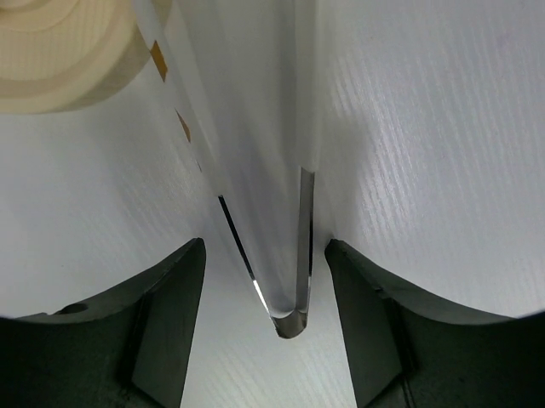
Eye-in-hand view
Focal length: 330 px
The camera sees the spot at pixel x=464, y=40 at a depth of 120 millimeters.
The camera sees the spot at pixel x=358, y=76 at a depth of 127 millimeters.
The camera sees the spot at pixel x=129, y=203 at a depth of 151 millimeters.
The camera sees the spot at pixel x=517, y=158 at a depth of 133 millimeters.
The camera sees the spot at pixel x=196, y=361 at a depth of 180 millimeters.
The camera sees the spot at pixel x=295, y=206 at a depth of 146 millimeters.
